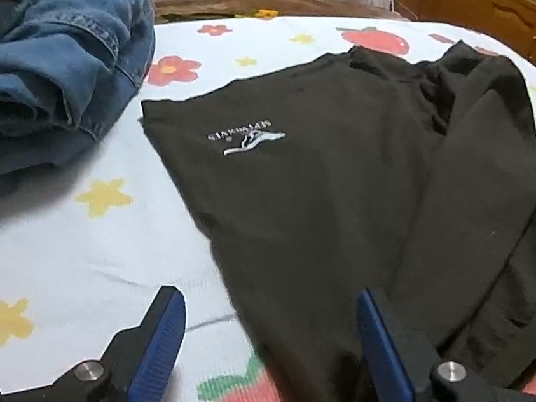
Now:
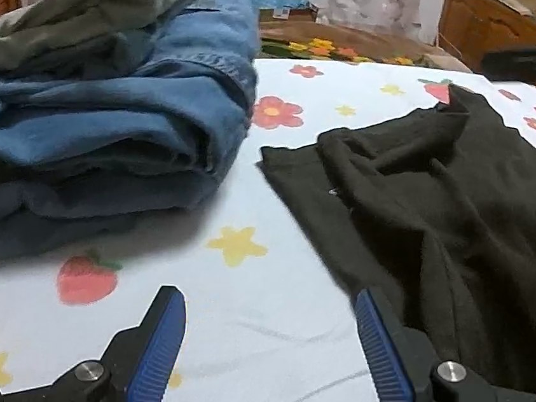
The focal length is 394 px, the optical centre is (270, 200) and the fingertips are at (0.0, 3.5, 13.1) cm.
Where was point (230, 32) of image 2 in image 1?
out of view
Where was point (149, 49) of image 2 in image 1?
[15, 17]
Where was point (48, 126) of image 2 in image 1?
out of view
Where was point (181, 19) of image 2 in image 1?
out of view
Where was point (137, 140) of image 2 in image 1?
out of view
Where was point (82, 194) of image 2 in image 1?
out of view
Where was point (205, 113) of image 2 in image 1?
[55, 67]
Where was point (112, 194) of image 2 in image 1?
out of view
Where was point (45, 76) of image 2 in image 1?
out of view
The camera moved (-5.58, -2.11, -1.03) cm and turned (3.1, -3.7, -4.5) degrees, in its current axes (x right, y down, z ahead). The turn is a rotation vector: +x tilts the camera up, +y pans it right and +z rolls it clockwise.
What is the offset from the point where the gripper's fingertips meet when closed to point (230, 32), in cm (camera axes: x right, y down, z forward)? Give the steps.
Match in image 1: out of view, so can't triangulate
Depth ≈ 21.6 cm
Right of the camera ≈ -2.3 cm
Down from the camera ≈ -9.9 cm
From the fingertips = (right, down, depth) − fingertips = (-2.3, -9.9, 21.6) − (0.0, 3.5, 13.1) = (-2.3, -13.4, 8.5) cm
Would closing now pinch that exact spot? no
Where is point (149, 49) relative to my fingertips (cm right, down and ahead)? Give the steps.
Match in image 1: (15, 17)
Lens distortion: too large to triangulate
Depth ≈ 18.6 cm
Right of the camera ≈ -6.3 cm
Down from the camera ≈ -7.8 cm
From the fingertips = (right, down, depth) − fingertips = (-6.3, -7.8, 18.6) − (0.0, 3.5, 13.1) = (-6.3, -11.3, 5.5) cm
Would closing now pinch that exact spot? no
